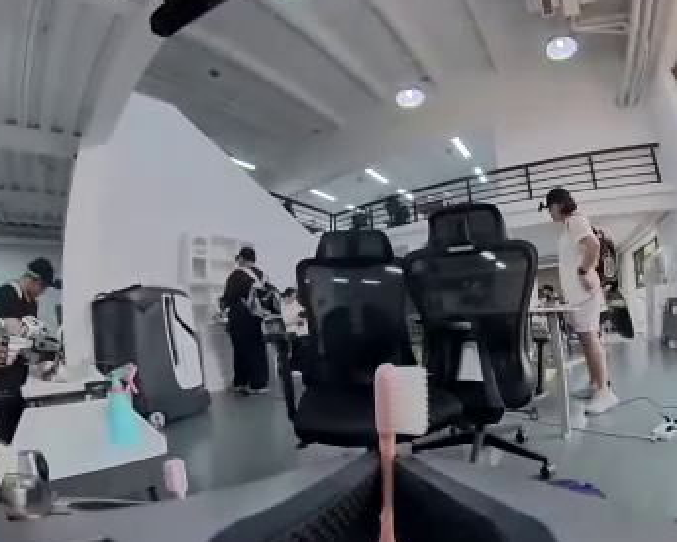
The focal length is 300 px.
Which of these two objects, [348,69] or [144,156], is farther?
[348,69]

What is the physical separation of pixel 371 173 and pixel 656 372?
24.418ft

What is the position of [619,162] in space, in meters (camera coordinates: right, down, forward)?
(5.211, -2.302, 4.039)

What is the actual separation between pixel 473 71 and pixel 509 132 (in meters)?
1.76

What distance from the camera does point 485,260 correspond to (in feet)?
3.29

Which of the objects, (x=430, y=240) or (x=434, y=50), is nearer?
(x=430, y=240)

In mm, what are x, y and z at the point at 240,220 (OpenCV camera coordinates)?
(-1464, -752, 4416)

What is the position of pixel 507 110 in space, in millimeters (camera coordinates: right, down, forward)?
(3510, -3608, 5463)

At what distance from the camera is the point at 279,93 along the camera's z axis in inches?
260.24

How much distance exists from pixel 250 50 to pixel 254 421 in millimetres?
6800

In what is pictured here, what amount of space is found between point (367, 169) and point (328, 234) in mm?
7105

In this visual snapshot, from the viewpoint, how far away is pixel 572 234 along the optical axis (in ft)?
5.81

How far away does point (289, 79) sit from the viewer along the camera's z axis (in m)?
6.44

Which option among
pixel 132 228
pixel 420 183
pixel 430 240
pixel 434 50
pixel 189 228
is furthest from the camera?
pixel 420 183

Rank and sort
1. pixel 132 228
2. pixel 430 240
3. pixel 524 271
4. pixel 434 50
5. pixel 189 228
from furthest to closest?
pixel 434 50
pixel 189 228
pixel 132 228
pixel 430 240
pixel 524 271

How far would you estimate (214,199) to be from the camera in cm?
415.0

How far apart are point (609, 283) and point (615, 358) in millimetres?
2142

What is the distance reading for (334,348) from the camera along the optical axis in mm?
1251

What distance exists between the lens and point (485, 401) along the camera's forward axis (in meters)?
0.97

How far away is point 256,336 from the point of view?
10.315ft

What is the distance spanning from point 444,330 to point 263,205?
4291mm

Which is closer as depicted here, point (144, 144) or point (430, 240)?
point (430, 240)

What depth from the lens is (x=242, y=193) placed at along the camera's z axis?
4.53m
